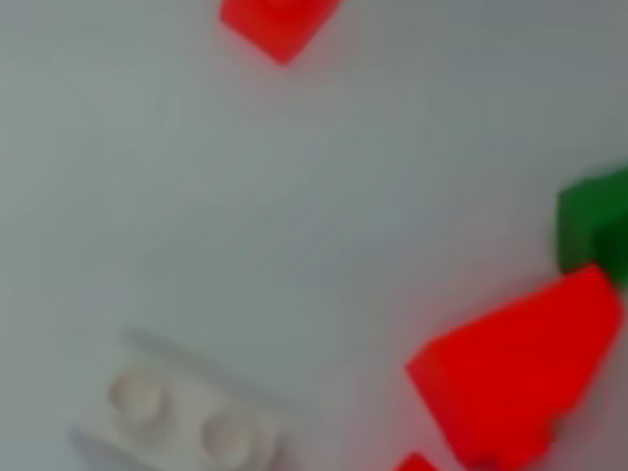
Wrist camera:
The estimated depth of the spot at pixel (x=566, y=141) from the camera is 26.7 cm.
The depth of the spot at pixel (x=349, y=247) is 25.3 cm.
Relative to the camera, the spot at pixel (x=469, y=327) sits at a depth of 23.6 cm.
The spot at pixel (x=522, y=97) sits 26.8 cm from the camera.
